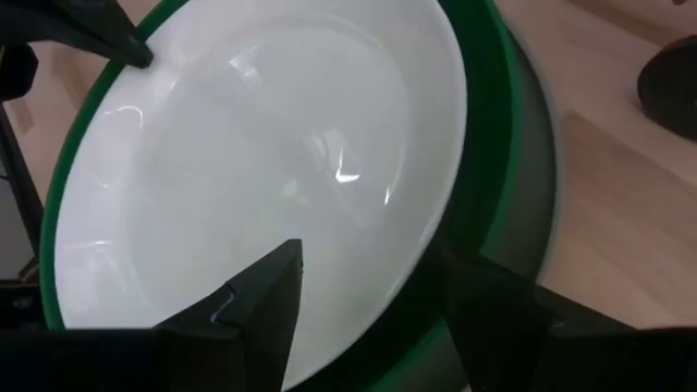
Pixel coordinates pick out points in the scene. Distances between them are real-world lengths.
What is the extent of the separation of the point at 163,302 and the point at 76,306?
4.3 centimetres

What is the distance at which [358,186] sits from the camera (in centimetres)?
16.8

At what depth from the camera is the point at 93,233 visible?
0.203 m

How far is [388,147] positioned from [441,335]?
0.277ft

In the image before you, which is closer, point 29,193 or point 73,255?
point 73,255

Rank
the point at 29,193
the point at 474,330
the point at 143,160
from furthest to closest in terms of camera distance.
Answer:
the point at 29,193 → the point at 143,160 → the point at 474,330

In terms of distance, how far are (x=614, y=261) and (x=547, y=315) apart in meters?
0.103

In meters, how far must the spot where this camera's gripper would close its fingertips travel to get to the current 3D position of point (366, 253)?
0.047

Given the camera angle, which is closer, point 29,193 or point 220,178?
point 220,178

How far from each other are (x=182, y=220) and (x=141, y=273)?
3.6 centimetres

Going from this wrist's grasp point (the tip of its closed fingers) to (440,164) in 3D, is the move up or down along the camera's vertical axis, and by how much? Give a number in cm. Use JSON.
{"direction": "up", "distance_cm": 3.0}

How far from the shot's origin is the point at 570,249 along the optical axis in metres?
0.144

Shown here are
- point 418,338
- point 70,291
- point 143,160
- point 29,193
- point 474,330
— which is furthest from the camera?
point 29,193

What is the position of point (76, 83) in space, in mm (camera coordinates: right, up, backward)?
(-232, 94, -303)

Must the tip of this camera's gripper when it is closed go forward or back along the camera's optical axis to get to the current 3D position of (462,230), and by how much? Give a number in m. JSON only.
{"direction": "forward", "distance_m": 0.023}

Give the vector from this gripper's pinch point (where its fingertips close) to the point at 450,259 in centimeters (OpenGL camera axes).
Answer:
(1.7, 0.1, 1.6)

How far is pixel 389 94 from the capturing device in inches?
6.74

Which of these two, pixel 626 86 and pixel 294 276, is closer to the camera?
pixel 294 276

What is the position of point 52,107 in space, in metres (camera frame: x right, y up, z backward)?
(-0.257, 0.074, -0.307)

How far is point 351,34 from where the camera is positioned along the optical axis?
0.186m

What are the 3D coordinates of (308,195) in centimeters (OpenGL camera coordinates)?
(-1.9, -0.2, -17.7)

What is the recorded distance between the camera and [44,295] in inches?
7.19

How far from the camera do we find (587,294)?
13.8cm

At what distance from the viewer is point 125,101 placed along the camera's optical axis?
226 millimetres

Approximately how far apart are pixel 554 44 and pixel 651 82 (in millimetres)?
46

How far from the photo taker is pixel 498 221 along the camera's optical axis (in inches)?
4.93

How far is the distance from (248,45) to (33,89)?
0.257 m
